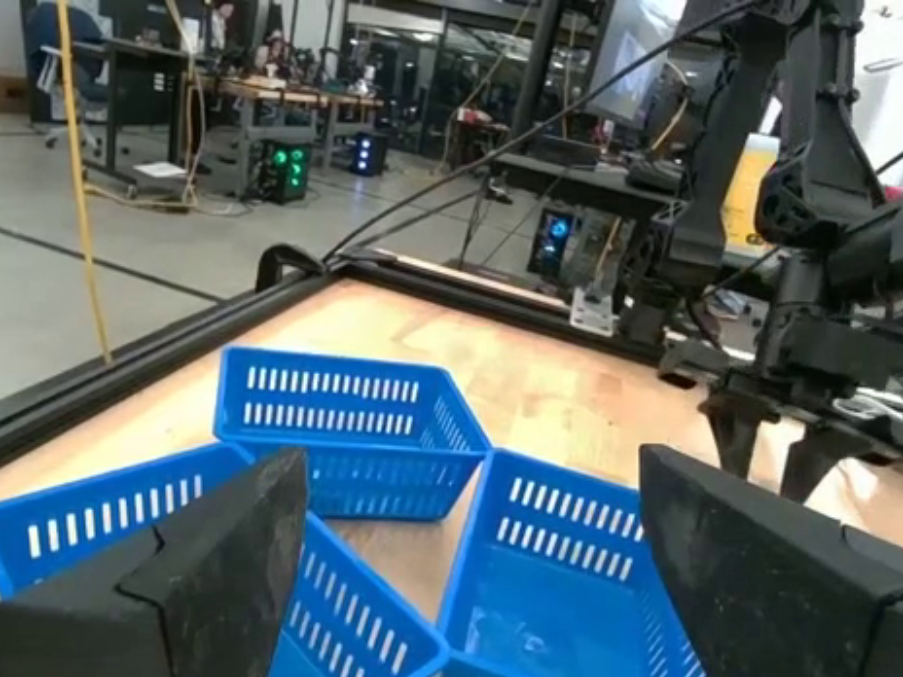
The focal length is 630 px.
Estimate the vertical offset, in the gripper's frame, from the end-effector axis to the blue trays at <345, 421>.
Down by 14 cm.
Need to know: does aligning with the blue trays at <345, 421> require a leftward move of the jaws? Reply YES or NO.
YES.
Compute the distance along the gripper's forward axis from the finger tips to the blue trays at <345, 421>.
Approx. 31 cm.
